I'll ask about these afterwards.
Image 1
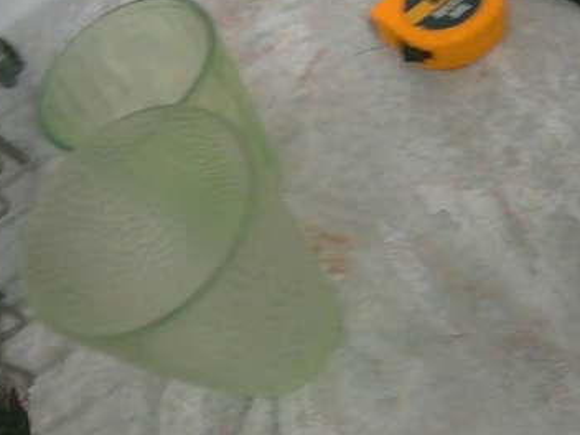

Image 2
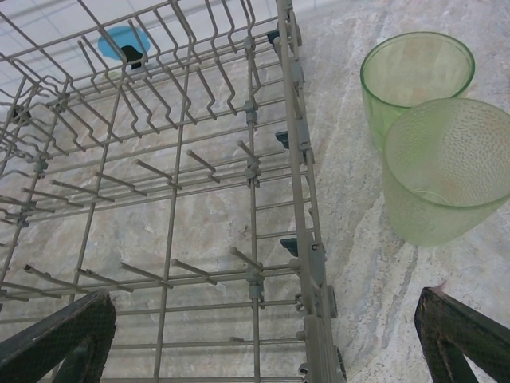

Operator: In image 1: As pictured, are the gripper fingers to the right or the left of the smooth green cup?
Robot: Right
